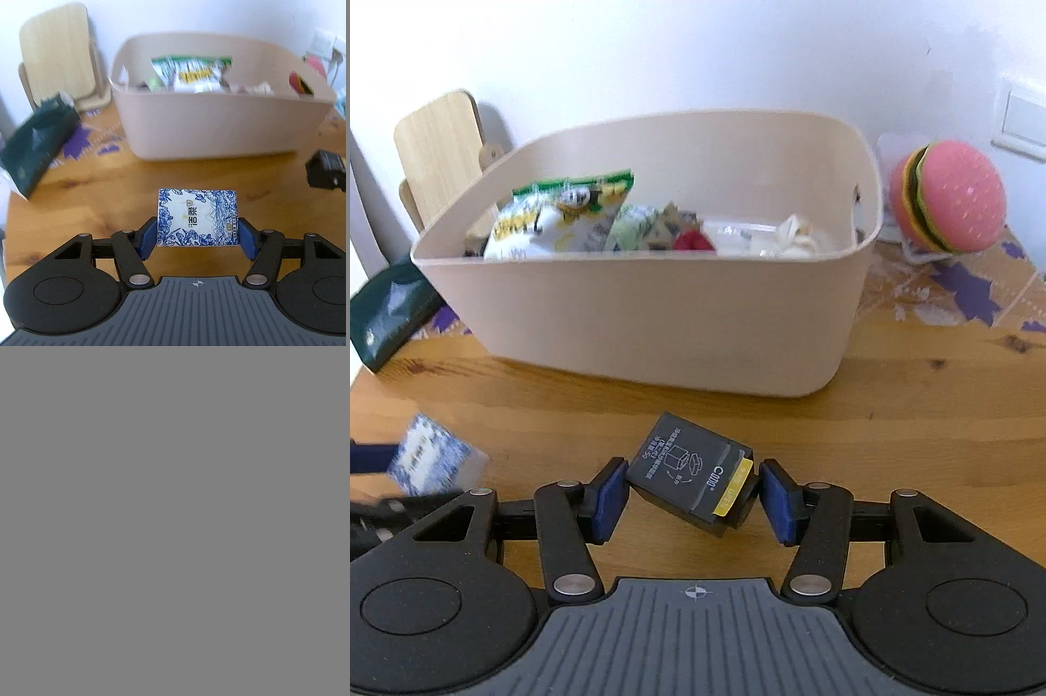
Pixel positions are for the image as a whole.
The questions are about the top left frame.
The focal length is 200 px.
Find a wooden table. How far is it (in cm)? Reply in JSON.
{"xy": [92, 197], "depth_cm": 21.5}
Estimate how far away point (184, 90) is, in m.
0.166
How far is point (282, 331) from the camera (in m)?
0.035
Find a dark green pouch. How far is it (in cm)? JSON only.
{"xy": [34, 149], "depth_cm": 19.8}
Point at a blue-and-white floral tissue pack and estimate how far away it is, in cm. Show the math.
Pixel: (198, 217)
Endpoints: (156, 217), (238, 218)
Size in the image = √((238 − 156)² + (218 − 217)²) = 82 px
Real size ≈ 5.7 cm
Depth = focal length × real size ÷ size in the image = 200 × 5.7 ÷ 82 = 13.9 cm
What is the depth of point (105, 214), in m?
0.204
